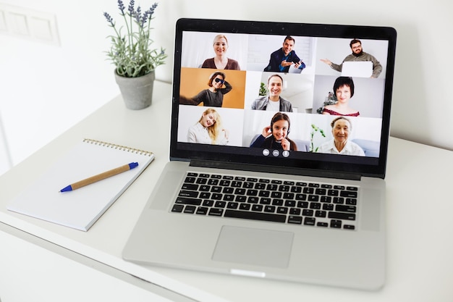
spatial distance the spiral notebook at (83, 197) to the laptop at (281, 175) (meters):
0.31
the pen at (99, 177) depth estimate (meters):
1.26
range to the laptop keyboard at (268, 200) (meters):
1.20
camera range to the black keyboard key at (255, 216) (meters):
1.17
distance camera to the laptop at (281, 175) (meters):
1.26
